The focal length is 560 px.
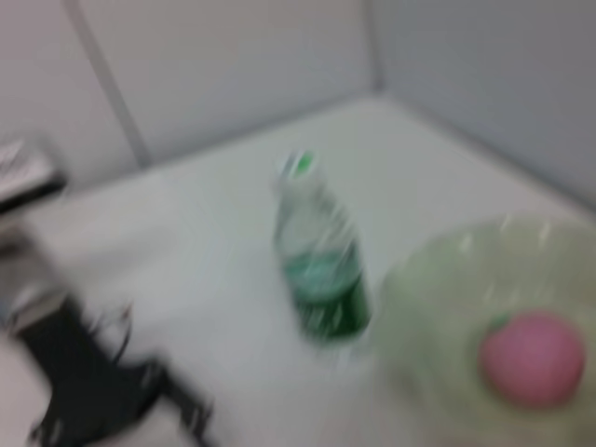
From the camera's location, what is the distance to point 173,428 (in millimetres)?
420

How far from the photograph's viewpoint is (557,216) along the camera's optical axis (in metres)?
0.537

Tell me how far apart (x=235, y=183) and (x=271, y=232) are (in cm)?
12.3

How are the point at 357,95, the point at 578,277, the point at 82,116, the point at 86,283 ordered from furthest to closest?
the point at 357,95 > the point at 82,116 > the point at 86,283 > the point at 578,277

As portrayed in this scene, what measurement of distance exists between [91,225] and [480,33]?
48.1cm

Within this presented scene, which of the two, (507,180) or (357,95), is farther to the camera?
(357,95)

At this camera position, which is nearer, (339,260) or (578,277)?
(339,260)

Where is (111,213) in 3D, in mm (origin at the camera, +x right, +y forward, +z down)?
(-234, 686, -14)

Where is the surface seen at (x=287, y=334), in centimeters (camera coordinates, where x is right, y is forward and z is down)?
(-1.4, 47.5, 9.3)

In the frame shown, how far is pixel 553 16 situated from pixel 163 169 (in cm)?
49.8

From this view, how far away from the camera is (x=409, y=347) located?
38.9cm

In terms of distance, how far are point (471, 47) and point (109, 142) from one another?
459mm

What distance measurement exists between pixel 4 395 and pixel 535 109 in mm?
543

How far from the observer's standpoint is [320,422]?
403 millimetres

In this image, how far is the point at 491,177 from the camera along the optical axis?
0.610m

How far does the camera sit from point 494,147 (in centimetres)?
63.8

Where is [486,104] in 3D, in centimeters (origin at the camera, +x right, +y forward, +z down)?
(19.7, 61.4, -13.0)

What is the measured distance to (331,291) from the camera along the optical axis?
389mm

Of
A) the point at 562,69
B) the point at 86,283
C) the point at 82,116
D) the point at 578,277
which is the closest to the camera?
the point at 578,277

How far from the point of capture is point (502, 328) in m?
0.375

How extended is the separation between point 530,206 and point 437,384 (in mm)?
253

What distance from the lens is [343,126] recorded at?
0.771 m

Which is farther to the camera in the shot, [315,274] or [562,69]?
[562,69]
